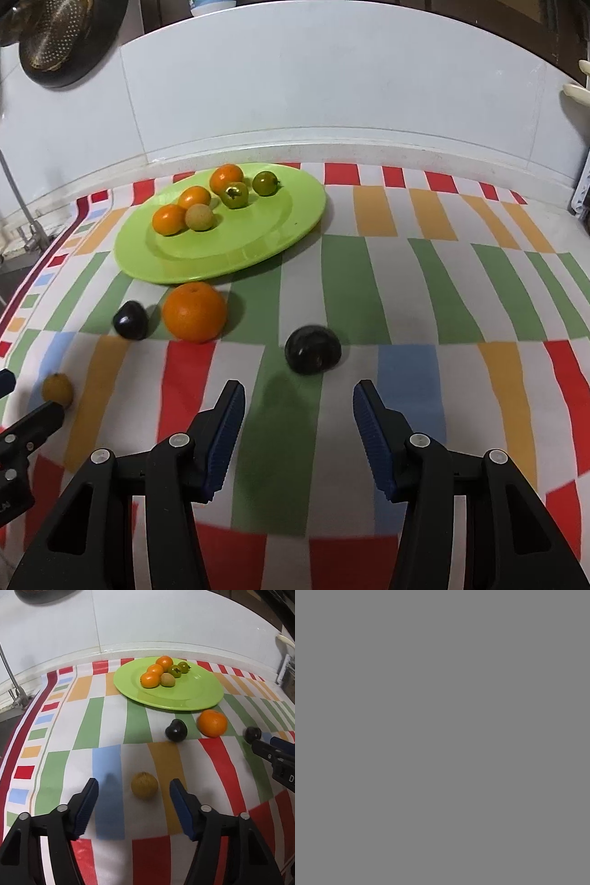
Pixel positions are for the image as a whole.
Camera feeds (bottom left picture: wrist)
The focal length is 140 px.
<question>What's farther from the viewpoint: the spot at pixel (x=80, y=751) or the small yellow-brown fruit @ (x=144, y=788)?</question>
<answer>The spot at pixel (x=80, y=751).</answer>
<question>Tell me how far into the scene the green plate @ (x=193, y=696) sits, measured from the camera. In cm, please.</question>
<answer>23.9cm.</answer>
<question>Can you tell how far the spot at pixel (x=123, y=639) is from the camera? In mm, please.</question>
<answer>293mm.</answer>
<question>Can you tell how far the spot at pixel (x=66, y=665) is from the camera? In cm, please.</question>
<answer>29.4cm.</answer>
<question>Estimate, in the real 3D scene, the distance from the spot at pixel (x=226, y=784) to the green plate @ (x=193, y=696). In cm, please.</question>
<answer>16.1cm.</answer>
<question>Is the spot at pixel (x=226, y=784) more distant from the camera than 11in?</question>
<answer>No.</answer>
